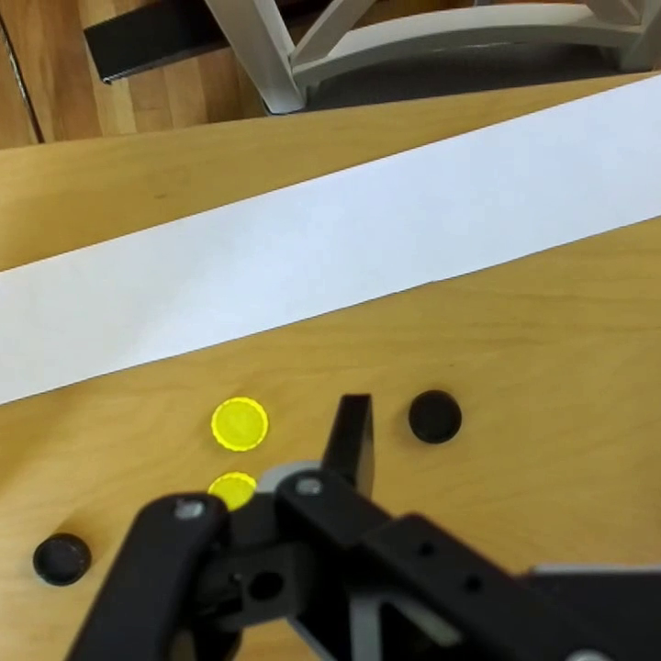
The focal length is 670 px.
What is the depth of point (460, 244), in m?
0.387
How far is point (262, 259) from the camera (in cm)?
38.6
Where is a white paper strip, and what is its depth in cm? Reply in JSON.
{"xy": [652, 148], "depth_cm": 38.1}
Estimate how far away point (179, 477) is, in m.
0.408
